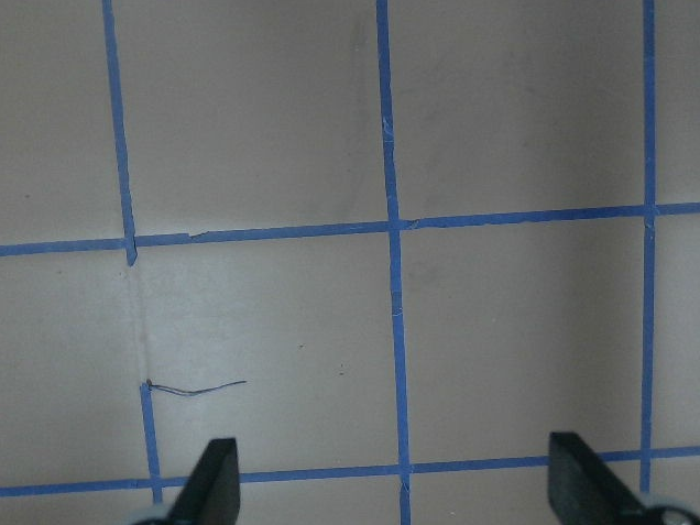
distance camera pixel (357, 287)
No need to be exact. 48 centimeters
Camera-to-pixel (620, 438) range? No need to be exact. 50 centimeters
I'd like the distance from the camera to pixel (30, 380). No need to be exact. 49 centimeters
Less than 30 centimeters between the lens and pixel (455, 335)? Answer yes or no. no
